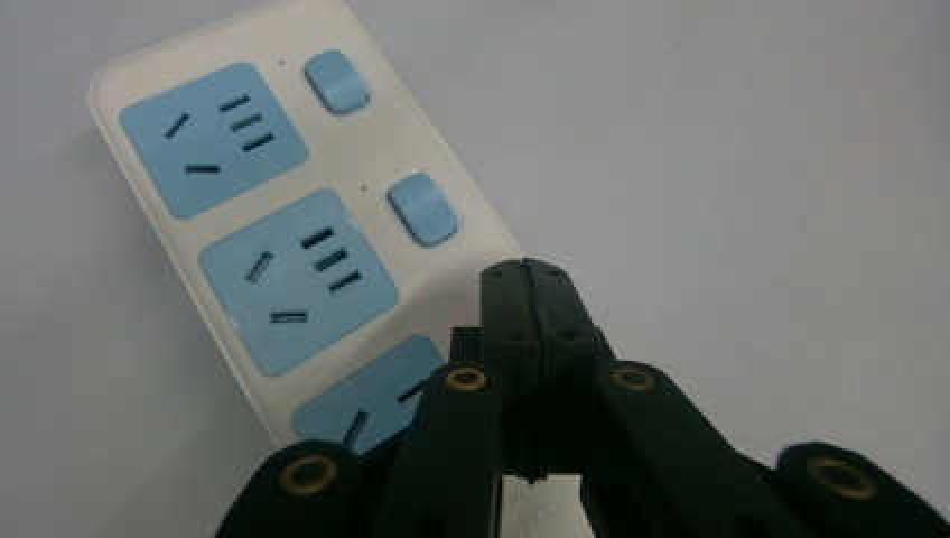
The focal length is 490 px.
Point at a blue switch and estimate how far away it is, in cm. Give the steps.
Position in the image: (420, 205)
Opposite edges: (403, 179), (444, 241)
Size in the image = √((444 − 403)² + (241 − 179)²) = 74 px
Actual size ≈ 1.8 cm
Distance = focal length × actual size ÷ size in the image = 490 × 1.8 ÷ 74 = 11.9 cm
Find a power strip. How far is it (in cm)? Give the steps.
Position in the image: (330, 229)
Opposite edges: (187, 287), (439, 141)
Size in the image = √((439 − 187)² + (287 − 141)²) = 291 px
Actual size ≈ 6.9 cm
Distance = focal length × actual size ÷ size in the image = 490 × 6.9 ÷ 291 = 11.6 cm
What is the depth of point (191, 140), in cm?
11.7
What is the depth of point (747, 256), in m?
0.165
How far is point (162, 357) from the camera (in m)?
0.130
